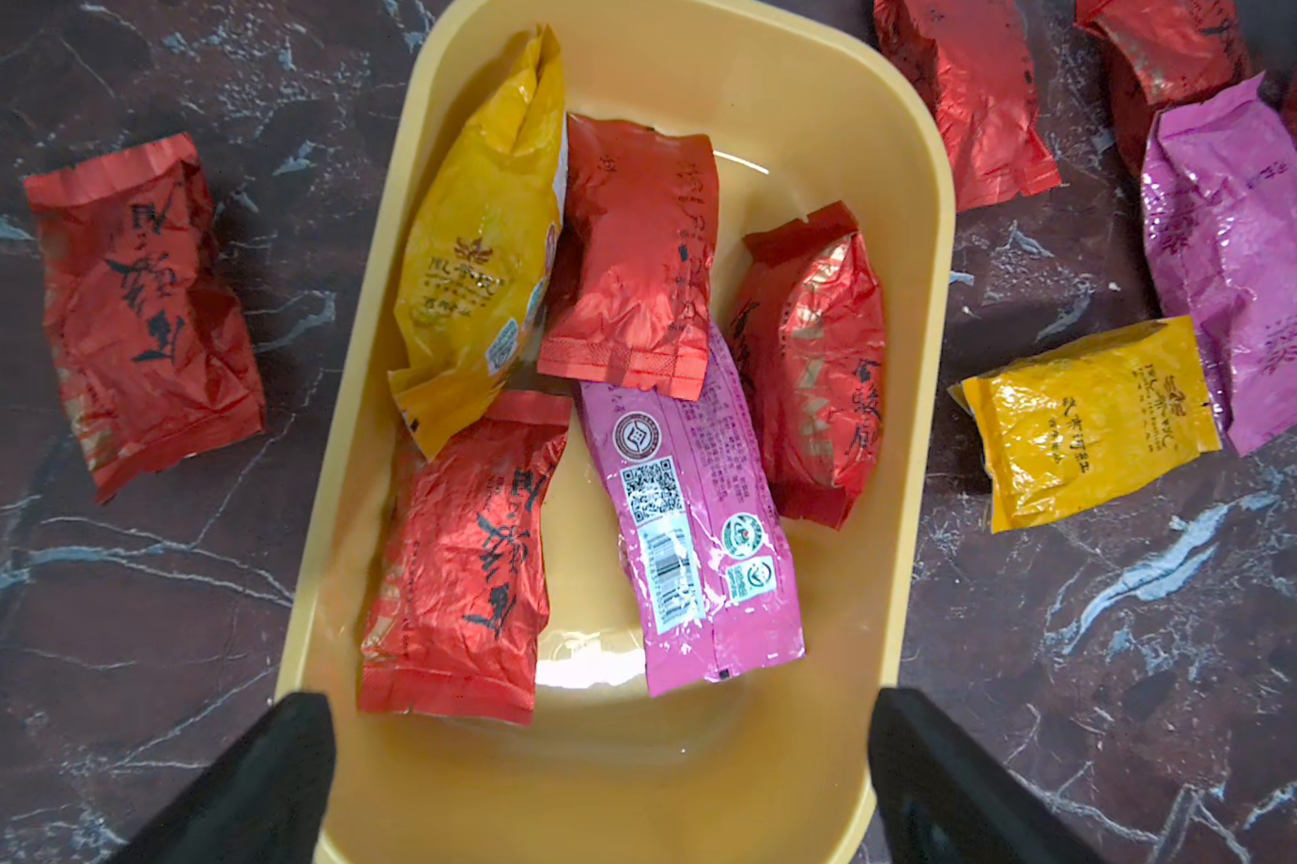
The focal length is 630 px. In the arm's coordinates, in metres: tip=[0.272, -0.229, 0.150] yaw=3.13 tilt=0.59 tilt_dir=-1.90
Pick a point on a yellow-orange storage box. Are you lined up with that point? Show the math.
Yellow-orange storage box: pixel (908, 423)
Spot straight below the gripper: (531, 564)
Gap right in the picture ≈ 0.109 m
Gap up in the picture ≈ 0.040 m
Picture right, in the arm's axes = (cos(yaw), sin(yaw)) = (cos(3.13), sin(3.13)) = (-1.000, 0.012)
Picture up, in the arm's axes = (-sin(yaw), cos(yaw)) = (-0.012, -1.000)
Move = gap right × picture right + gap up × picture up = 0.109 × (-1.000, 0.012) + 0.040 × (-0.012, -1.000) = (-0.109, -0.039) m
Goal = tip + move = (0.272, -0.229) + (-0.109, -0.039) = (0.163, -0.268) m
Length of the move = √((-0.109)² + (-0.039)²) = 0.116 m
Lined up (within 0.02 m)? 0.116 ≥ 0.02, so no
